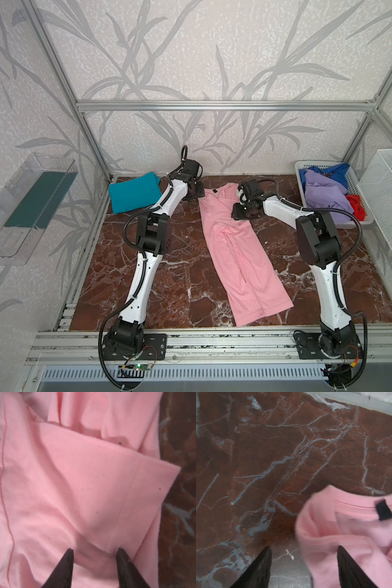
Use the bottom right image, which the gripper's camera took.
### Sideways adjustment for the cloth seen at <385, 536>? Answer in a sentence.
The lateral shift required before the jaws line up with the cloth seen at <385, 536> is 9.1 cm to the right.

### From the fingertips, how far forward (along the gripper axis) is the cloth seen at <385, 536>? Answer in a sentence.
The axial distance from the jaws to the cloth seen at <385, 536> is 2.4 cm.

